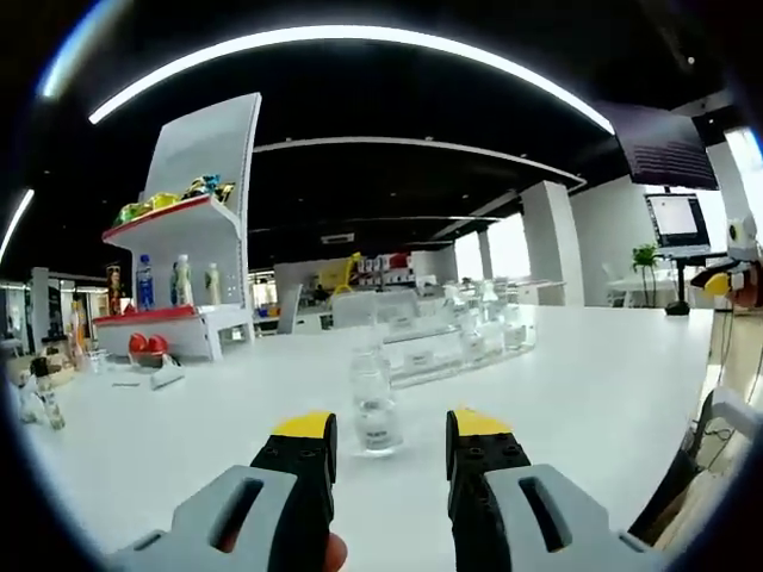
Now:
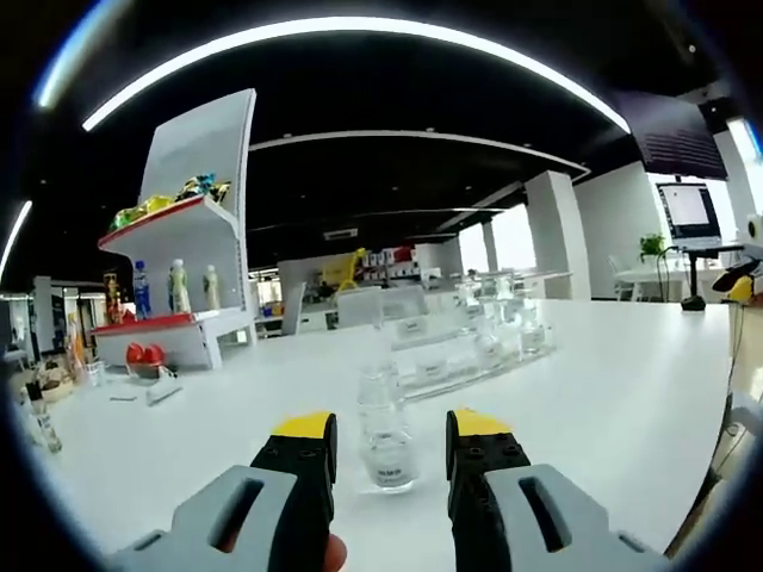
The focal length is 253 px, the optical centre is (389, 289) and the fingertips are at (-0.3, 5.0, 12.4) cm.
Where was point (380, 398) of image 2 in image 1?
[369, 367]
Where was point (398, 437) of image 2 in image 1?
[385, 406]
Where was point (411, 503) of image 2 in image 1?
[398, 466]
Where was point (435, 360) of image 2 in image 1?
[422, 351]
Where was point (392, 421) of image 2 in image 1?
[380, 390]
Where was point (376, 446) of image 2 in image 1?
[366, 415]
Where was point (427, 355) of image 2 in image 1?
[415, 347]
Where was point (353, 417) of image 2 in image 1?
[346, 391]
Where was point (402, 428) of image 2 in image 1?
[388, 398]
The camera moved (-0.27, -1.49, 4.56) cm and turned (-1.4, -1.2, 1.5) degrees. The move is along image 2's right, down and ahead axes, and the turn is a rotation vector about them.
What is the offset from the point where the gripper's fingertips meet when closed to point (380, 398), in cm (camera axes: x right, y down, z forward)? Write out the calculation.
Match in image 1: (369, 367)
Lens distortion: too large to triangulate
Depth ≈ 18.8 cm
Right of the camera ≈ -0.7 cm
Down from the camera ≈ 8.6 cm
Offset = (right, down, depth) - fingertips = (-0.7, 8.6, 18.8) - (-0.3, 5.0, 12.4) = (-0.4, 3.6, 6.4) cm
Would the fingertips close on that exact spot? no
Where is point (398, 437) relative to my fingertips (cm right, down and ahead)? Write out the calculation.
Match in image 1: (385, 406)
Lens distortion: too large to triangulate
Depth ≈ 17.1 cm
Right of the camera ≈ 0.7 cm
Down from the camera ≈ 11.4 cm
Offset = (right, down, depth) - fingertips = (0.7, 11.4, 17.1) - (-0.3, 5.0, 12.4) = (1.0, 6.4, 4.7) cm
Would the fingertips close on that exact spot? no
